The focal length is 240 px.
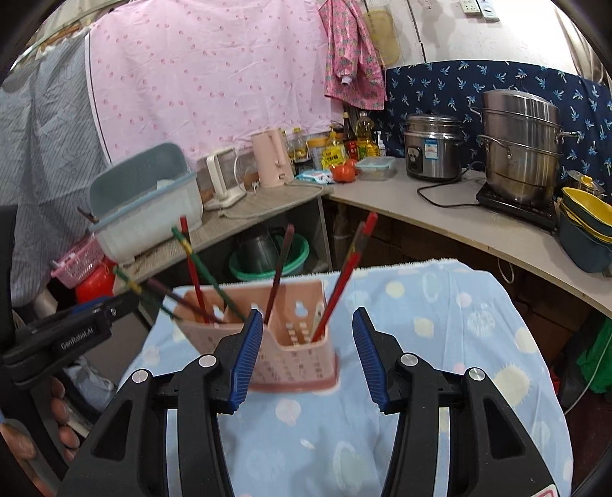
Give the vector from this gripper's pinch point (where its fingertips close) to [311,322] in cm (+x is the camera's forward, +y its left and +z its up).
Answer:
(16.5, -0.4, -4.6)

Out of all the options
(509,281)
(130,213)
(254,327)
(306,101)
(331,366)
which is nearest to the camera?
(254,327)

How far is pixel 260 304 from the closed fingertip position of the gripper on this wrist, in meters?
0.171

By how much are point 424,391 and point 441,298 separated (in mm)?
355

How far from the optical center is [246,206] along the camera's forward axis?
0.821 m

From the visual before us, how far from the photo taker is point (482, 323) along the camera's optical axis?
29.2 cm

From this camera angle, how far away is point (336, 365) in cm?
31.5

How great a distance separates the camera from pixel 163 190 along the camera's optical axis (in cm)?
58.9

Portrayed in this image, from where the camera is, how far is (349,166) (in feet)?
2.984

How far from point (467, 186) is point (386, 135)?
0.652 meters

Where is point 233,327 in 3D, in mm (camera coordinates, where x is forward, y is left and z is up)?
(222, 75, -70)

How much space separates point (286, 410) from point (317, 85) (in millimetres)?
1358

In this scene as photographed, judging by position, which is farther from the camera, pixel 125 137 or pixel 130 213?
pixel 125 137

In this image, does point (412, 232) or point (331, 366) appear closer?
point (331, 366)

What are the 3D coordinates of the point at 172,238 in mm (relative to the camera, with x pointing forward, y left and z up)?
(717, 463, 64)

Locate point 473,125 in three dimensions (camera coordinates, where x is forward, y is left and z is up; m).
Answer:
(0.724, -0.720, 0.574)

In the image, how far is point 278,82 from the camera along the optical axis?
911 millimetres

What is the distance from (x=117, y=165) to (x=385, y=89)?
125.9 centimetres

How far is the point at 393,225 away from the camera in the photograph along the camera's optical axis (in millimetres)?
806

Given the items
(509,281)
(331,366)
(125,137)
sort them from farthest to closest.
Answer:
(125,137) > (509,281) > (331,366)

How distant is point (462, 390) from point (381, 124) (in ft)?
4.647

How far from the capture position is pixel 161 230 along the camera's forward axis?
0.649m

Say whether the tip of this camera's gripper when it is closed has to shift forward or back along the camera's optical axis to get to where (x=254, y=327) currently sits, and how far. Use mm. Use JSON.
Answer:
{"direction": "back", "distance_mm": 26}

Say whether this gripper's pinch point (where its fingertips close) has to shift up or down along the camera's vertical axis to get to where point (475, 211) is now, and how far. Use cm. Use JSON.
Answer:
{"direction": "up", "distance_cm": 16.8}

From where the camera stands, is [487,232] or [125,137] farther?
[125,137]

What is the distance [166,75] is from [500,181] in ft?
4.021

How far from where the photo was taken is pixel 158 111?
25.79 inches
